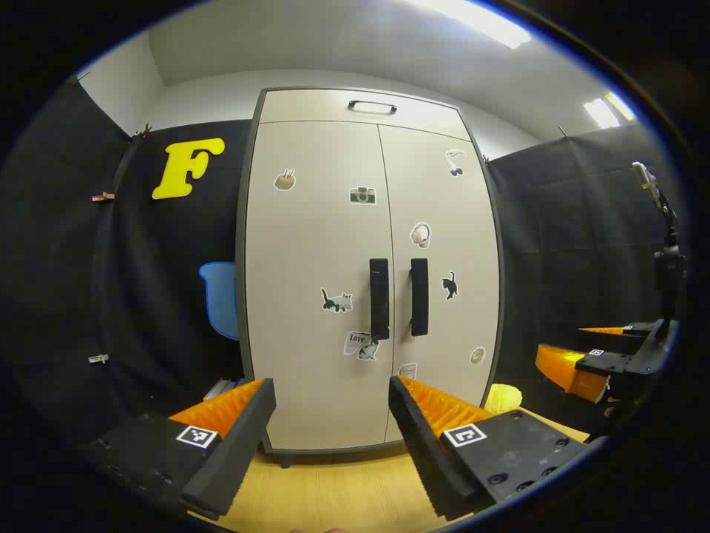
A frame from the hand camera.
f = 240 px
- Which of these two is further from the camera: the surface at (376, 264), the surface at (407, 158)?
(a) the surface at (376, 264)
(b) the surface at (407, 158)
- (b)
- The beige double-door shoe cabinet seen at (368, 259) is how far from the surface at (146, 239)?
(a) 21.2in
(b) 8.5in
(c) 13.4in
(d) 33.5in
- (d)
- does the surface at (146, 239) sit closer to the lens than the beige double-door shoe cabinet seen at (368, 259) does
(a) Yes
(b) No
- (b)
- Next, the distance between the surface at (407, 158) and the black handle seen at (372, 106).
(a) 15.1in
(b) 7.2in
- (b)
